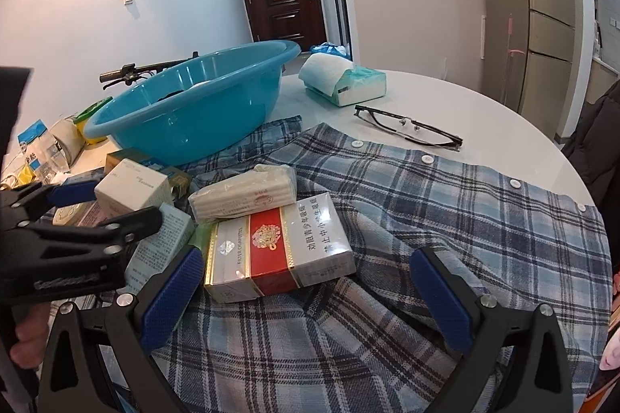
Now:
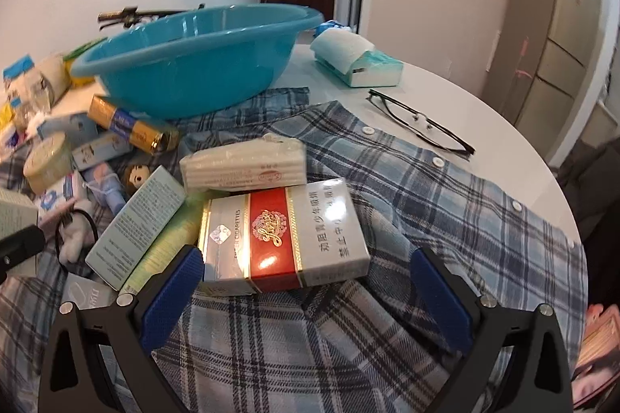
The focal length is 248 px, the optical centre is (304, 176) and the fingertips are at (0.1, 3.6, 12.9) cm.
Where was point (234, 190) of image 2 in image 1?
[236, 216]
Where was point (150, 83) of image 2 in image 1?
[156, 136]
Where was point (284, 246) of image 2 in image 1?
[278, 250]
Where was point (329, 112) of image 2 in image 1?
[318, 135]
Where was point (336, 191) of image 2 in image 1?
[321, 203]
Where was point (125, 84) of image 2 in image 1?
[135, 139]
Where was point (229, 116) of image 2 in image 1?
[231, 155]
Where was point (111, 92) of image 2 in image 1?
[123, 147]
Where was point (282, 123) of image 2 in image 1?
[278, 152]
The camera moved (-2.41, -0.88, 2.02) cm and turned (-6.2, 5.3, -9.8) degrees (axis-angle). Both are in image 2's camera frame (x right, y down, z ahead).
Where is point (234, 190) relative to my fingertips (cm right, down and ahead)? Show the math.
Same point in image 1: (236, 216)
Lens distortion: too large to triangulate
Depth by eye: about 14.2 cm
Right of the camera = (x - centre x) * depth / focal length = (234 - 304) * 14.2 / 248 = -4.0 cm
Down from the camera = (y - centre y) * depth / focal length = (190 - 176) * 14.2 / 248 = 0.8 cm
Offset = (right, down, depth) - fingertips = (-4.0, 0.8, 14.2) - (0.1, 3.6, 12.9) = (-4.1, -2.8, 1.3) cm
Would closing now pinch that exact spot? no
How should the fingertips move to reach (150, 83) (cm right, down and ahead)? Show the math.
Same point in image 1: (156, 136)
Lens distortion: too large to triangulate
Depth by eye: about 18.0 cm
Right of the camera: about -13.9 cm
Down from the camera: about -8.4 cm
Offset = (right, down, depth) - fingertips = (-13.9, -8.4, 18.0) - (0.1, 3.6, 12.9) = (-14.0, -12.0, 5.1) cm
Would closing now pinch that exact spot? no
